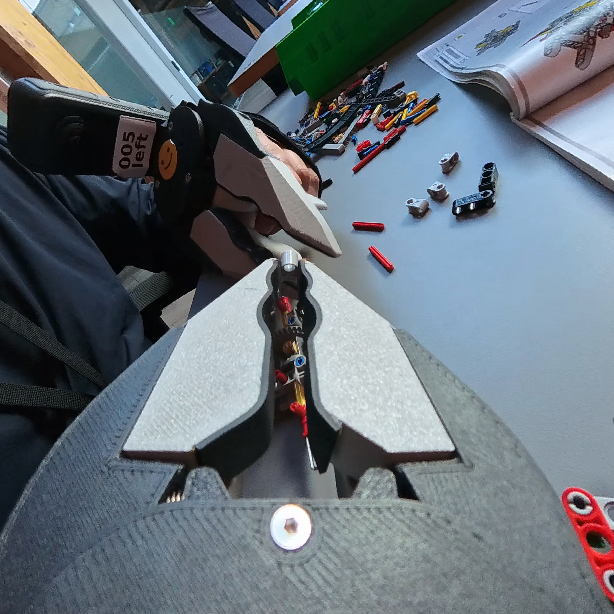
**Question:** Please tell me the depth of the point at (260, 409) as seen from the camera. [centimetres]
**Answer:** 7.2 centimetres

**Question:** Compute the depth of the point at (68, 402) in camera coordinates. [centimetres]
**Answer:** 27.9 centimetres

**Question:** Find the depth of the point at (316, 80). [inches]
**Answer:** 21.4 inches

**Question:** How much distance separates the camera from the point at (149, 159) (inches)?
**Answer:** 9.0 inches

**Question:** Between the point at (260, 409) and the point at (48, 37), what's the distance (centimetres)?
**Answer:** 130.5 centimetres

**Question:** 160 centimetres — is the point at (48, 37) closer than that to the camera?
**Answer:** Yes

